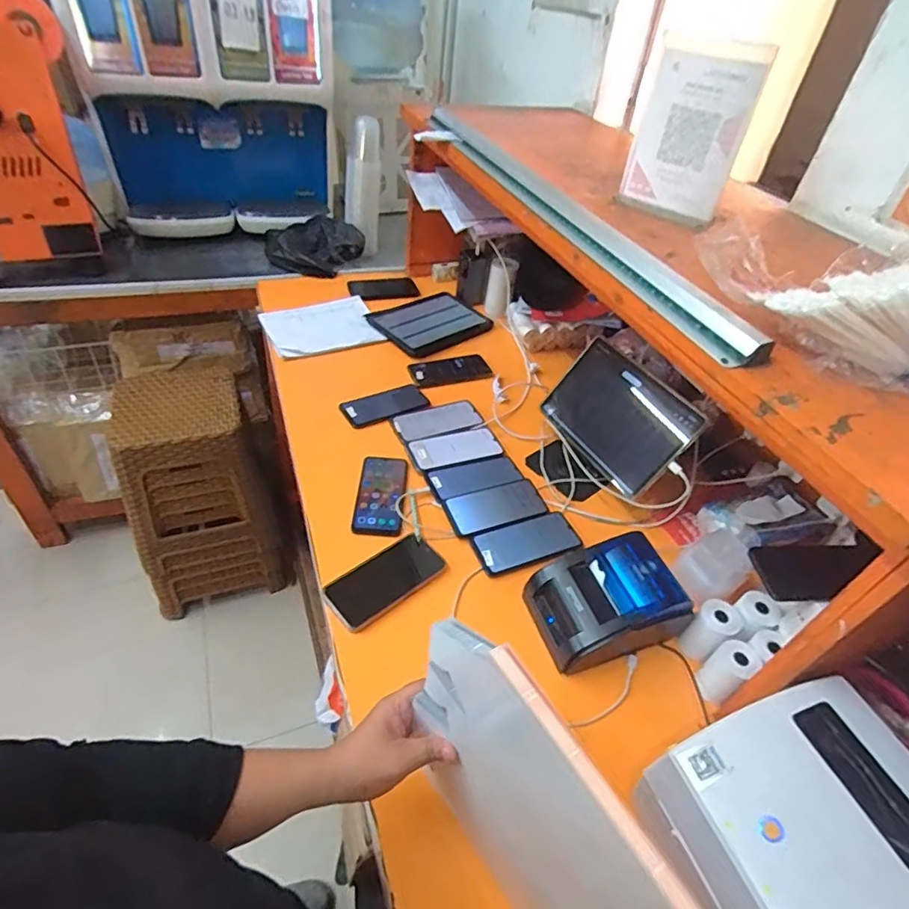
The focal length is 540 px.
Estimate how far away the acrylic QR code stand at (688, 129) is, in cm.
75.5
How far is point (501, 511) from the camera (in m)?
0.857
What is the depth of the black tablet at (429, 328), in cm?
125.2
